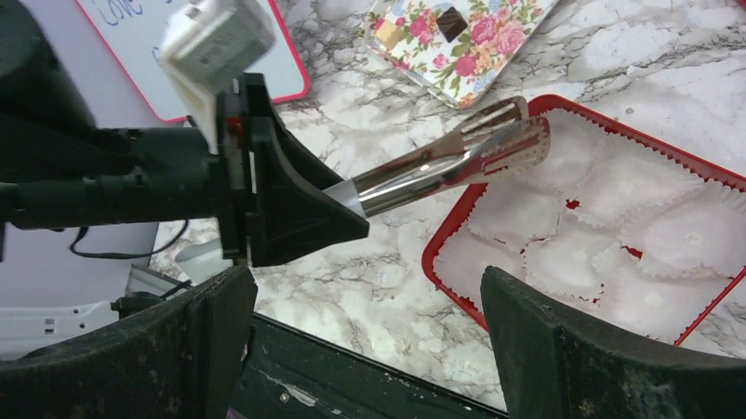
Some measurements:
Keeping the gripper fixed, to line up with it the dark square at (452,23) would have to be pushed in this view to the left.
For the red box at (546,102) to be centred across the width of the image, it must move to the left.
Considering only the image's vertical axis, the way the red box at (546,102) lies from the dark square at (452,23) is down.
